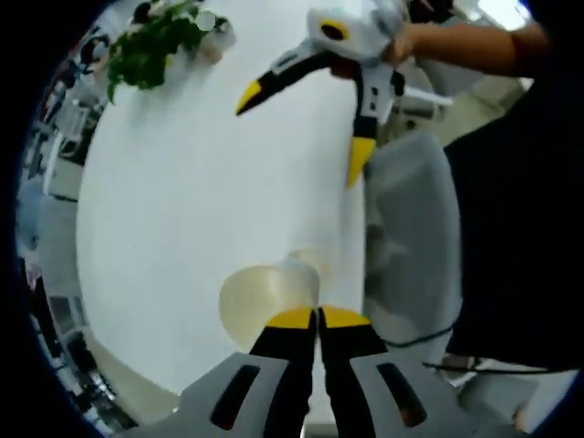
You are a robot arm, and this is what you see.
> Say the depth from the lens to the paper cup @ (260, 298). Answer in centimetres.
Roughly 10.6 centimetres.
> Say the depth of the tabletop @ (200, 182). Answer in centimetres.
Roughly 37.3 centimetres.
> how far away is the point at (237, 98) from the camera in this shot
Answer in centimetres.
38.8 centimetres.
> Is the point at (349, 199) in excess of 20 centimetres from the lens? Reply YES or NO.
YES
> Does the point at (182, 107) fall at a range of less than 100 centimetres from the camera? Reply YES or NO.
YES
